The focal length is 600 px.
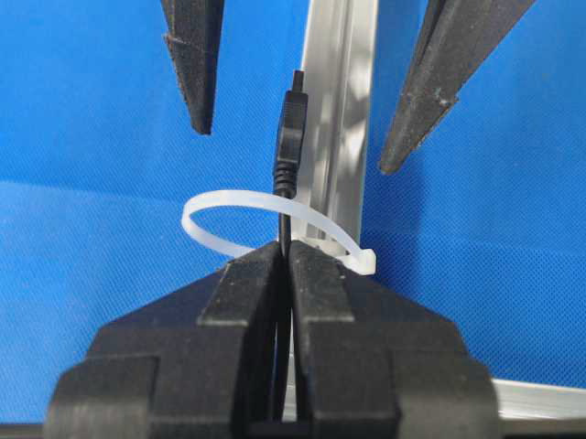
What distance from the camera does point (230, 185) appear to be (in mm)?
251

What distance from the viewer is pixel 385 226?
0.24 meters

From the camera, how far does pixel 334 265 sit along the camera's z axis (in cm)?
12.5

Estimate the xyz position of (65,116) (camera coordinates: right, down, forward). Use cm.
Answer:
(-10.0, -5.0, 26.6)

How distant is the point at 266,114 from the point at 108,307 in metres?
0.11

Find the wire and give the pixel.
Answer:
(289, 137)

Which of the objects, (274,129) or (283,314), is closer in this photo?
(283,314)

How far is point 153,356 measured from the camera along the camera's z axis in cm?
8.3

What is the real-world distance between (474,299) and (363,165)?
0.07 m

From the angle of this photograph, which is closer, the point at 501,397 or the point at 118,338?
the point at 118,338

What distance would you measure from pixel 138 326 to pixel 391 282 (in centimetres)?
15.4

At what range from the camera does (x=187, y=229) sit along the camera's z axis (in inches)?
7.05

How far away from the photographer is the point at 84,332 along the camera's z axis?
223 millimetres

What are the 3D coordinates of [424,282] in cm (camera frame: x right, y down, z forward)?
(5.3, 2.1, 23.2)

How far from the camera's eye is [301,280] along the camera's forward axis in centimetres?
11.4

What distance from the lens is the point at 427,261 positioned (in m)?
0.24

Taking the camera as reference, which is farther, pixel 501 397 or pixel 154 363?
pixel 501 397

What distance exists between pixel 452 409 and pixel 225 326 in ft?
0.13
